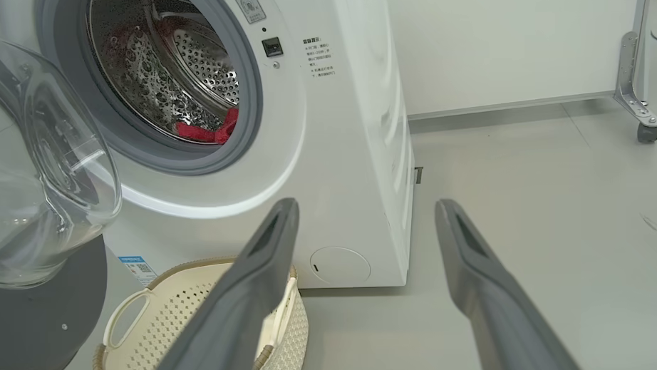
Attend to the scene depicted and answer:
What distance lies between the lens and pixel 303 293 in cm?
67.9

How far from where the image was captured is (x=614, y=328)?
0.469m

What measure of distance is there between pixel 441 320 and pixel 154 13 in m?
0.767

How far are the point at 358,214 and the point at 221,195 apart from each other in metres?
0.226

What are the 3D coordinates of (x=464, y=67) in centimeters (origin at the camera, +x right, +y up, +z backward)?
(35.9, 31.1, -90.0)

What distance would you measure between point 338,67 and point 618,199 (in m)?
0.638

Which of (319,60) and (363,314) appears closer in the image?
(319,60)

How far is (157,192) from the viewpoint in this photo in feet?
1.979

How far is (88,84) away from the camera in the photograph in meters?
0.521

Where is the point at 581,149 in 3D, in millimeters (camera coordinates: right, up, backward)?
(610, 86, -803)

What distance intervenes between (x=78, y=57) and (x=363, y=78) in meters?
0.415

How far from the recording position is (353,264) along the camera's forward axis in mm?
588

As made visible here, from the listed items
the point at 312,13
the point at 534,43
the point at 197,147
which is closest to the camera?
the point at 312,13

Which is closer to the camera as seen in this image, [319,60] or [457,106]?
[319,60]

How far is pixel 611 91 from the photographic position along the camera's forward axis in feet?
2.782

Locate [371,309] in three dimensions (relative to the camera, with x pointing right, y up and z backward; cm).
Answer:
(7.5, -21.5, -60.9)

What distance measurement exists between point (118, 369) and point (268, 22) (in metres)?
0.512

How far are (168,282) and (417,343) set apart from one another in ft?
1.409

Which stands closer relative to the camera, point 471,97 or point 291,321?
point 291,321

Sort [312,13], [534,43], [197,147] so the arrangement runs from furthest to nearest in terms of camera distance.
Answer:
1. [534,43]
2. [197,147]
3. [312,13]

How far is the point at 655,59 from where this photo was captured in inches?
41.74

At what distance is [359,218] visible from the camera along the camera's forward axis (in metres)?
0.522

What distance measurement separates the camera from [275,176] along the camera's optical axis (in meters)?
0.527
